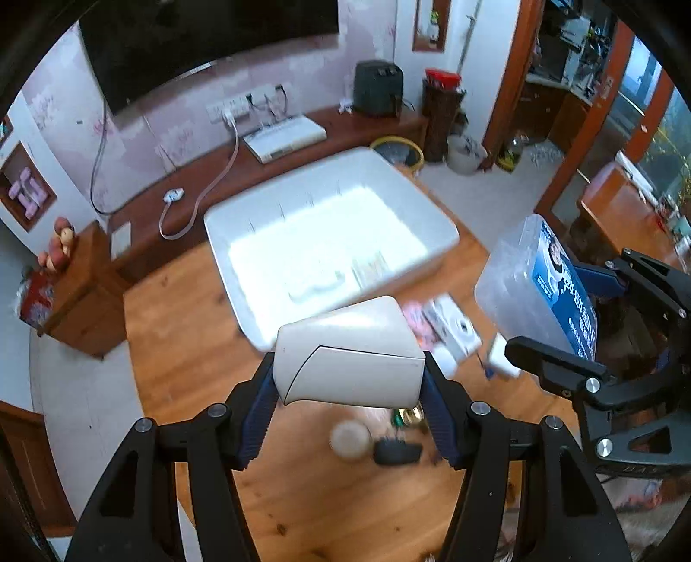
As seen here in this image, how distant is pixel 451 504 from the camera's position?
0.236 metres

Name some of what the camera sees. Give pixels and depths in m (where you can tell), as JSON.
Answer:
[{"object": "white plastic case", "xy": [350, 350], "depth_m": 0.103}, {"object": "white block", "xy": [500, 358]}, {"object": "wooden table", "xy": [182, 329], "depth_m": 0.347}, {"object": "round lid", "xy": [350, 439], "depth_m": 0.272}, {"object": "large white bin", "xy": [328, 234], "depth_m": 0.421}, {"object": "TV cabinet", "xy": [277, 169], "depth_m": 0.926}]

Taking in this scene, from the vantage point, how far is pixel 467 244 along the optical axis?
0.416 m

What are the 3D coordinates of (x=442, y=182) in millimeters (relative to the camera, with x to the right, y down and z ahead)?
(560, -619, 1378)

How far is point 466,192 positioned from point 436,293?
4.124 ft

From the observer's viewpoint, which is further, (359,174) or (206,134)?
(206,134)

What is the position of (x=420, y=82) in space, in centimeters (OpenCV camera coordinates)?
(43.4, -120.6, 116.0)

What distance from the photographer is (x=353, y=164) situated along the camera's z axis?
42.1cm

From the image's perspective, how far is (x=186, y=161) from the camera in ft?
3.215

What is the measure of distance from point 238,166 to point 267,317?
0.862 metres

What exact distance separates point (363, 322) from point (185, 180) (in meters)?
1.181

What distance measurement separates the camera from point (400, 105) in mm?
1066

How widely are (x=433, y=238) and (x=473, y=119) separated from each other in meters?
1.450

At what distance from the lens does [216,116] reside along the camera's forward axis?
2.940 feet

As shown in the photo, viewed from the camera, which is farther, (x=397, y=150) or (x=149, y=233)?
(x=397, y=150)

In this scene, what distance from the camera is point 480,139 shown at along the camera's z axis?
1.311 m

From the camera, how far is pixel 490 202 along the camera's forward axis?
1322 millimetres

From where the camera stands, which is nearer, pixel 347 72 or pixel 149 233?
pixel 149 233
